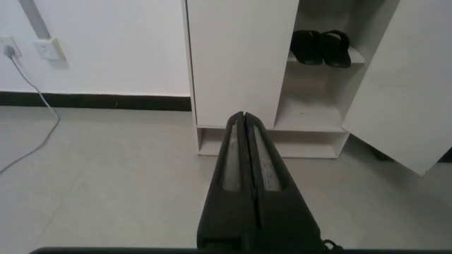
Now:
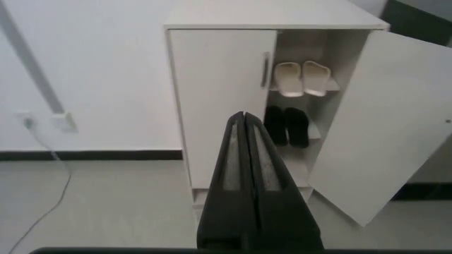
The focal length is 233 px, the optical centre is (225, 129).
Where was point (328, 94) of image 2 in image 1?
out of view
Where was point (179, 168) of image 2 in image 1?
[183, 118]
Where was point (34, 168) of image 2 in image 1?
[18, 113]
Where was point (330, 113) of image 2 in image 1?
[382, 16]
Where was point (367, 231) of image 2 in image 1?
[417, 193]
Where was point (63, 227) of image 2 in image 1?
[42, 171]
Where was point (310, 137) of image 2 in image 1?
[351, 59]
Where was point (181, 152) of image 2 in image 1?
[189, 98]
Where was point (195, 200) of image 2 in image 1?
[200, 148]
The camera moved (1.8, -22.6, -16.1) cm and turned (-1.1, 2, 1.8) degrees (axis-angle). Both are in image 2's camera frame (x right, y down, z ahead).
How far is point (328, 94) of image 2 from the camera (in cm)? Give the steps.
Same point in image 1: out of view, so can't triangulate
Depth by eye ≈ 69.8 cm
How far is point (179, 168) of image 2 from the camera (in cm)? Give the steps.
Same point in image 1: (183, 118)
Lens distortion: small
Without the rotation = (183, 118) rotated by (1.1, -2, -1.8) degrees = (174, 115)
Parallax in y = 115 − 168 = -53 px
Pixels from centre = 115 − 129 = -14 px
Depth = (focal length × move down − pixels from centre × move ahead) ÷ parallax = (233 × (-22.6) − (-14) × (-16.1)) ÷ (-53) = (-5265.8 − 225.4) ÷ (-53) = -5491.2 ÷ (-53) = 103.6 cm
